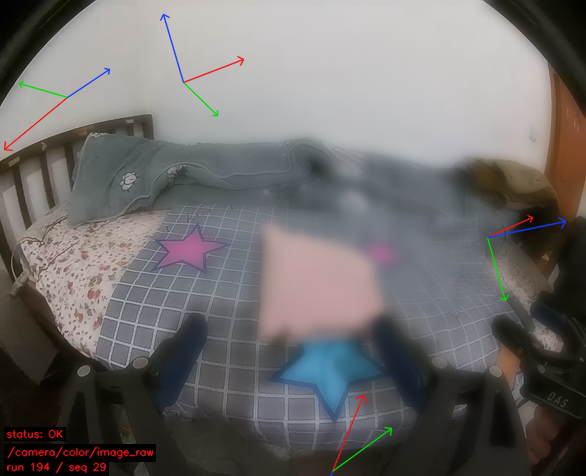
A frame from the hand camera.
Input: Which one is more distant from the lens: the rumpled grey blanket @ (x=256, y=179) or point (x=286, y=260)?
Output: rumpled grey blanket @ (x=256, y=179)
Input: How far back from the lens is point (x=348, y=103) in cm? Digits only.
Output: 82.2
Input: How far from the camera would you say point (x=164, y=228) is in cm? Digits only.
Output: 52.6
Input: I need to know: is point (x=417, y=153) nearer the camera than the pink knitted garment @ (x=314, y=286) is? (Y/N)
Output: N
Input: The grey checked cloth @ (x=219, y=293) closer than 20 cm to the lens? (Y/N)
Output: N
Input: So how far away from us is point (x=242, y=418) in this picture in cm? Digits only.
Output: 24.3
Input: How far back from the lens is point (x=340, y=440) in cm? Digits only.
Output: 25.8
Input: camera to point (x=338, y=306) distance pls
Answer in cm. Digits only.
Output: 31.9
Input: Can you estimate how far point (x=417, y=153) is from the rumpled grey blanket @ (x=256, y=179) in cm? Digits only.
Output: 79.7
